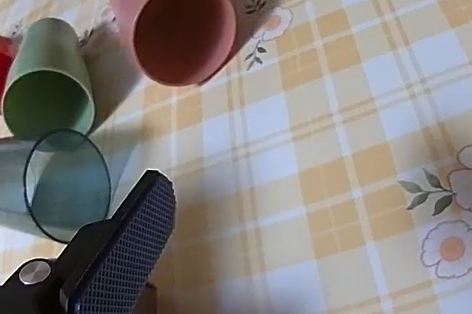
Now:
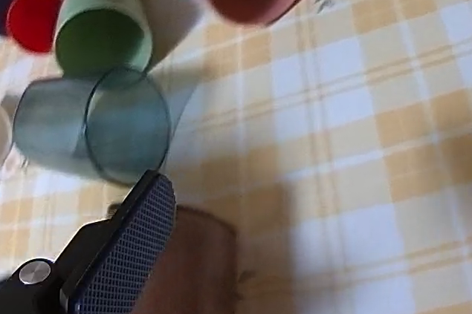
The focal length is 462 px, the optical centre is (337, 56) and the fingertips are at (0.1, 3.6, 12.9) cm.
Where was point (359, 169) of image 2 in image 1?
[284, 226]
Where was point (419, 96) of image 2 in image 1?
[341, 151]
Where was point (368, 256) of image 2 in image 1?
[292, 312]
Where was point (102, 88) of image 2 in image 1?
[49, 149]
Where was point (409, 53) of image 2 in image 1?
[333, 107]
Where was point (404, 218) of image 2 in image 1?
[327, 274]
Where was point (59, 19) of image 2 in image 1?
[6, 82]
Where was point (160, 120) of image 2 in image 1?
[102, 180]
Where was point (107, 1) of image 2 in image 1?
[51, 63]
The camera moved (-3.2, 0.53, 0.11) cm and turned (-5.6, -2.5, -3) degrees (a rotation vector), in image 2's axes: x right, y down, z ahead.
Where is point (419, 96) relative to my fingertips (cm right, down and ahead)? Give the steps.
In image 1: (341, 151)
Lens distortion: small
With the camera's turn undone = (341, 151) rotated by (5.6, 2.5, 3) degrees = (357, 105)
Disparity in x = 357 − 419 = -62 px
Pixels from centre = 357 − 337 = 20 px
Depth = (focal length × move right − pixels from centre × move ahead) / disparity = (462 × (-3.2) − 20 × 0.11) / (-62) = (-1478.4 − 2.2) / (-62) = -1480.6 / (-62) = 23.9 cm
Right of the camera = (x − centre x) × depth / focal length = (419 − 337) × 23.9 / 462 = 4.2 cm
Down from the camera = (y − centre y) × depth / focal length = (96 − 56) × 23.9 / 462 = 2.1 cm
From the fingertips = (right, down, depth) − fingertips = (4.2, 2.1, 23.9) − (0.1, 3.6, 12.9) = (4.1, -1.5, 11.0) cm
Would closing now pinch that exact spot? no
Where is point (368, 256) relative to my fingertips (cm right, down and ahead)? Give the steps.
In image 1: (292, 312)
Lens distortion: too large to triangulate
Estimated depth ≈ 19.8 cm
Right of the camera ≈ 1.4 cm
Down from the camera ≈ 9.2 cm
From the fingertips = (right, down, depth) − fingertips = (1.4, 9.2, 19.8) − (0.1, 3.6, 12.9) = (1.3, 5.6, 6.9) cm
Would closing now pinch that exact spot? no
